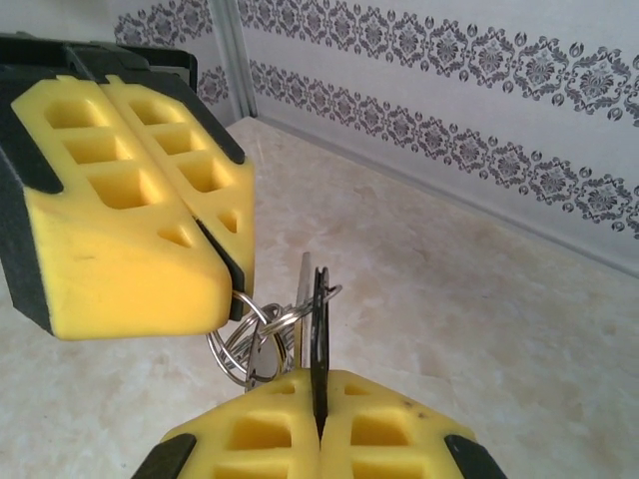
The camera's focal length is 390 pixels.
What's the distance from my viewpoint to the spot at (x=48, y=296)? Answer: approximately 7.7 centimeters
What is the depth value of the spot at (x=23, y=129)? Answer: approximately 7.6 centimeters
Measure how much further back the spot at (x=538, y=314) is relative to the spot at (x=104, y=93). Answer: approximately 36.2 centimeters
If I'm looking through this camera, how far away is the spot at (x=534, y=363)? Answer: approximately 41.6 centimeters
